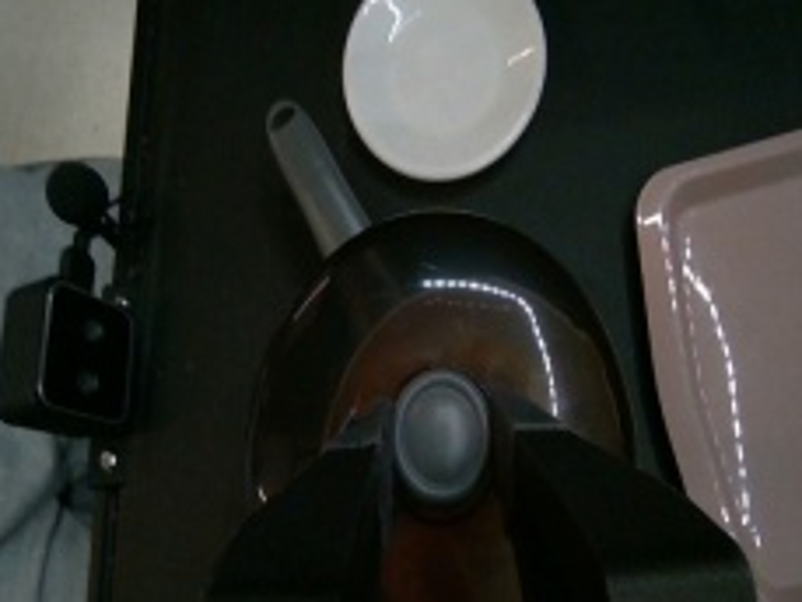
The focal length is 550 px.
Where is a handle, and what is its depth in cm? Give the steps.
Location: (313, 176)
Opposite edges: (291, 184), (335, 163)
Size in pixels = √((335 - 291)² + (184 - 163)²) = 49 px
Physical size ≈ 2.1 cm
Depth = focal length · physical size / size in pixels = 550 · 2.1 / 49 = 23.6 cm
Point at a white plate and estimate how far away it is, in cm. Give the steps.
Location: (450, 61)
Opposite edges: (344, 64), (544, 64)
Size in pixels = 544 - 344 = 200 px
Physical size ≈ 10.5 cm
Depth = focal length · physical size / size in pixels = 550 · 10.5 / 200 = 28.9 cm
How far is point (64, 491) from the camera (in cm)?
42.6
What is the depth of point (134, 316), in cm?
28.8
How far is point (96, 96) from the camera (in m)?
1.21
